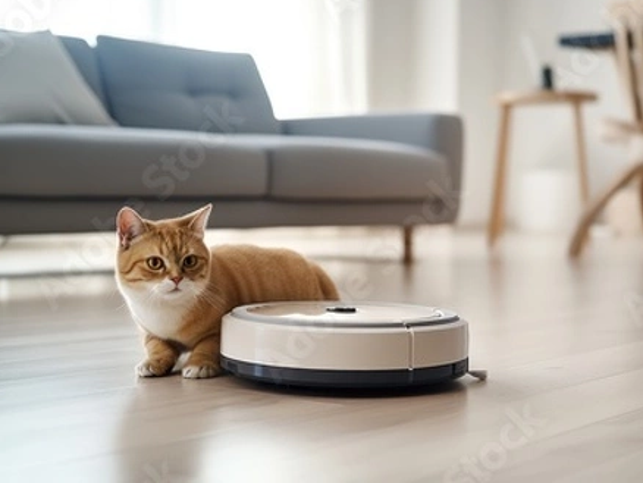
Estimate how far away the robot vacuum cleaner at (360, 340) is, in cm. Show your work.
Opposite edges: (221, 341), (469, 347)
Actual size ≈ 29.1 cm
Size in pixels = √((469 − 221)² + (347 − 341)²) = 248 px
Focal length ≈ 980 px
Depth = focal length × actual size ÷ size in pixels = 980 × 29.1 ÷ 248 = 115.0 cm
